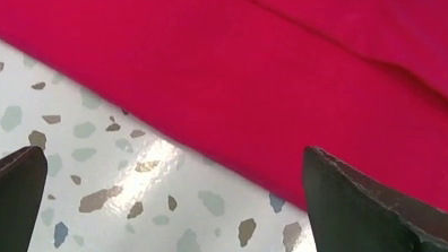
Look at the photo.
gripper to the red fabric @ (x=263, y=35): go left or go right? Reply in plain English.
To center on the red fabric, the arm must translate right.

Quick check: fingertips to the red fabric, along the approach axis, how far? Round it. Reply in plain English.
Along where the gripper points, the separation between its tips and the red fabric is 18 centimetres.

